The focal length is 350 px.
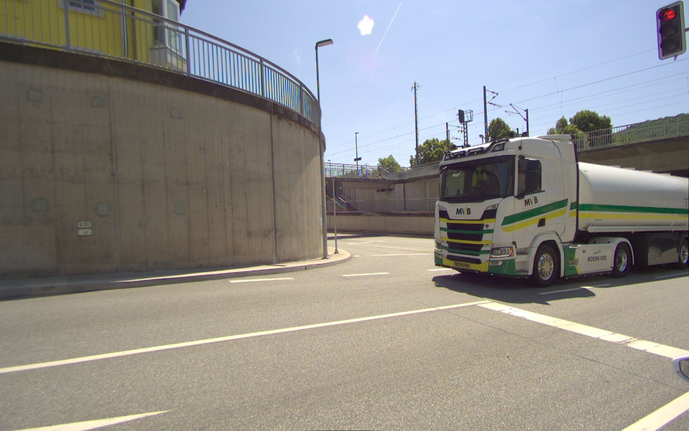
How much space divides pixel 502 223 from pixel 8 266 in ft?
34.2

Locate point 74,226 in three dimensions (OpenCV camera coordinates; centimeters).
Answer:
(-573, 17, 744)

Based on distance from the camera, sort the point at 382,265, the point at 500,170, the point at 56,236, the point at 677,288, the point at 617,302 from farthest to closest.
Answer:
1. the point at 382,265
2. the point at 500,170
3. the point at 677,288
4. the point at 56,236
5. the point at 617,302

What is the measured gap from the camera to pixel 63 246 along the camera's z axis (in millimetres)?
7329

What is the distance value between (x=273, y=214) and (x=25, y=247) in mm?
5860

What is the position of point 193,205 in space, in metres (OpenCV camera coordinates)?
(-3.91, -0.30, 8.96)

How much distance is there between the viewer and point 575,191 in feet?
29.5

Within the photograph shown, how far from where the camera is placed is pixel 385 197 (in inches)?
1570

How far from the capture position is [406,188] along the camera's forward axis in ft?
126

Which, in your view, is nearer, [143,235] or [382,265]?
[143,235]

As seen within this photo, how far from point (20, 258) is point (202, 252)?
3.46 metres

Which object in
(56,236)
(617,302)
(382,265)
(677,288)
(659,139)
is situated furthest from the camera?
(659,139)

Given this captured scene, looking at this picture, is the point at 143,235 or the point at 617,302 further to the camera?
the point at 143,235

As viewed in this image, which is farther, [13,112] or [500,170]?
[500,170]

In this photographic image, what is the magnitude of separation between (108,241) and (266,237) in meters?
4.11

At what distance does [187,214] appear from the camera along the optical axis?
8839 millimetres

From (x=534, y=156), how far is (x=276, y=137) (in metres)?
7.44

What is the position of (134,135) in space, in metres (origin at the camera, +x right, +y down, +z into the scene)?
(-4.85, -1.82, 8.07)

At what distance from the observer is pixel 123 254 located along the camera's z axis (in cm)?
795

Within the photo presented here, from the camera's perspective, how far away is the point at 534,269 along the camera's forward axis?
8160 mm

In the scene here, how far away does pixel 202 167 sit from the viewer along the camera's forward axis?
30.0 ft

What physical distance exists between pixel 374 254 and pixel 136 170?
38.9ft

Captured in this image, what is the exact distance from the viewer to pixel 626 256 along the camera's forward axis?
1069 cm
